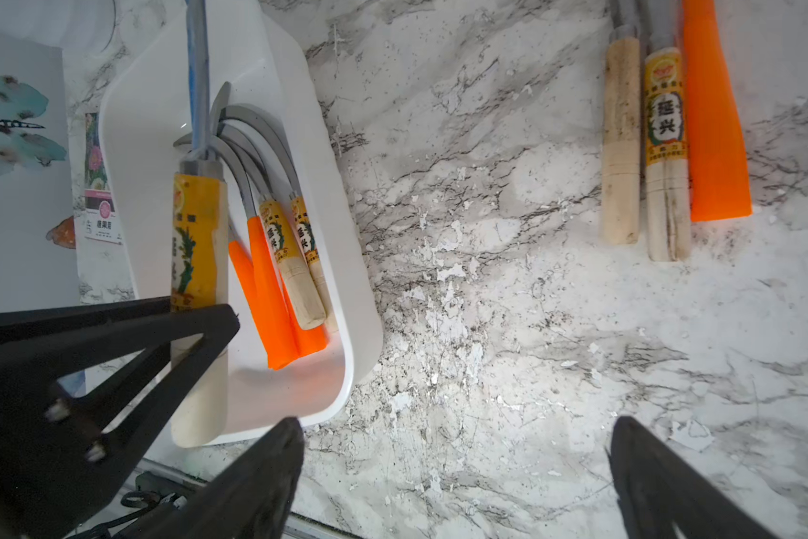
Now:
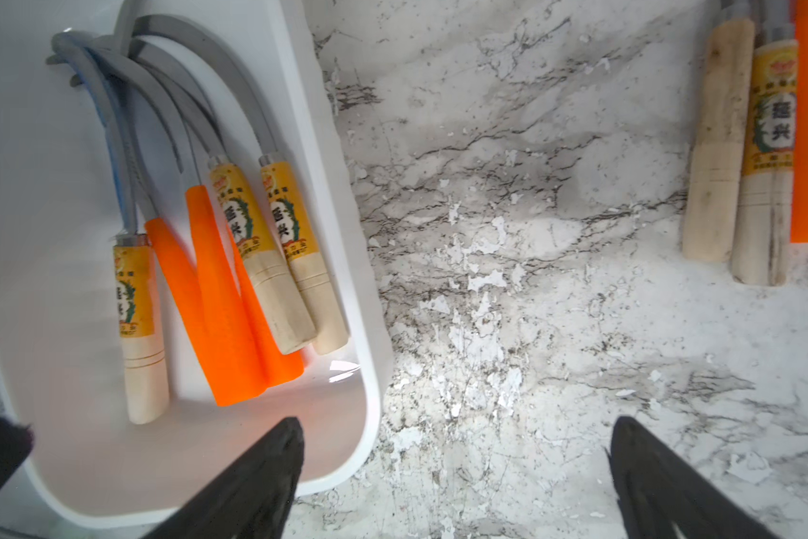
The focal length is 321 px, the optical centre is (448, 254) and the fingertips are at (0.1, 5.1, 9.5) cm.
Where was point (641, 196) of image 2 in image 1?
[567, 193]
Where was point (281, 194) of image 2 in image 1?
[302, 218]
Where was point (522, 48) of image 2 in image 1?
[464, 87]
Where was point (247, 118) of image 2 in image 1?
[283, 167]
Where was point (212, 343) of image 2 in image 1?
[264, 324]
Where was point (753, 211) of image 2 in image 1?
[652, 197]
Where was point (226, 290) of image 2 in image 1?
[271, 286]
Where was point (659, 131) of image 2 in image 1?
[577, 137]
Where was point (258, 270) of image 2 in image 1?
[286, 270]
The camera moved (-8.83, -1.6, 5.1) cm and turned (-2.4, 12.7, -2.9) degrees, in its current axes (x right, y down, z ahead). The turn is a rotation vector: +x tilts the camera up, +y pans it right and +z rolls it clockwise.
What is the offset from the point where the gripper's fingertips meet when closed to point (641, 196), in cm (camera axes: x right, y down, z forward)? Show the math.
Same point in image 1: (567, 193)
Lens distortion: small
Without the rotation = (567, 193) rotated by (2.4, -12.7, 2.9) degrees = (495, 187)
Shift in x = 495 - 641 = -146 px
Pixels from centre = 495 - 448 = 47 px
Depth = (focal length * move right - pixels from centre * move ahead) / shift = (321 * (-8.83) - 47 * 5.1) / (-146) = (-2834.43 - 239.7) / (-146) = -3074.13 / (-146) = 21.1 cm
Right of the camera ~ 12.8 cm
Down from the camera ~ -3.5 cm
From the fingertips = (right, down, depth) - fingertips = (12.8, -3.5, 21.1) - (0.1, 5.1, 9.5) = (12.7, -8.6, 11.6) cm
Between the fingers? no
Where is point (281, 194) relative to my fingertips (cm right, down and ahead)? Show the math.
Same point in image 1: (302, 218)
Lens distortion: small
Without the rotation = (302, 218) rotated by (2.4, -12.7, 2.9) degrees = (206, 188)
Shift in x = 206 - 281 = -75 px
Pixels from centre = 206 - 448 = -242 px
Depth = (focal length * move right - pixels from centre * move ahead) / shift = (321 * (-8.83) - (-242) * 5.1) / (-75) = (-2834.43 - (-1234.2)) / (-75) = -1600.23 / (-75) = 21.3 cm
Right of the camera ~ -11.1 cm
Down from the camera ~ -3.8 cm
From the fingertips = (right, down, depth) - fingertips = (-11.1, -3.8, 21.3) - (0.1, 5.1, 9.5) = (-11.2, -8.9, 11.8) cm
Between the fingers? no
